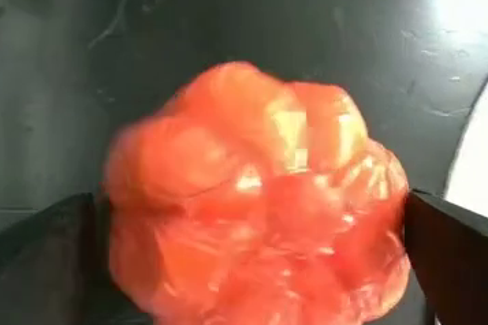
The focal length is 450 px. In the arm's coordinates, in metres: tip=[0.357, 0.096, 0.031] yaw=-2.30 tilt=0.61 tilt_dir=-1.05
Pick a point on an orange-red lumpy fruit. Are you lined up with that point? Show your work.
Orange-red lumpy fruit: pixel (253, 219)
Where the gripper would land, going straight down: (259, 215)
Offset right in the picture ≈ -0.004 m
Offset up in the picture ≈ -0.001 m
Picture right, in the arm's axes = (cos(yaw), sin(yaw)) = (cos(-2.30), sin(-2.30)) = (-0.666, -0.746)
Picture up, in the arm's axes = (-sin(yaw), cos(yaw)) = (0.746, -0.666)
Move = offset right · picture right + offset up · picture up = -0.004 · (-0.666, -0.746) + (-0.001) · (0.746, -0.666) = (0.002, 0.004) m
Target = tip + move = (0.357, 0.096) + (0.002, 0.004) = (0.359, 0.100) m
Distance to move = √(0.002² + 0.004²) = 0.004 m
Lined up (within 0.02 m)? 0.004 < 0.02, so yes
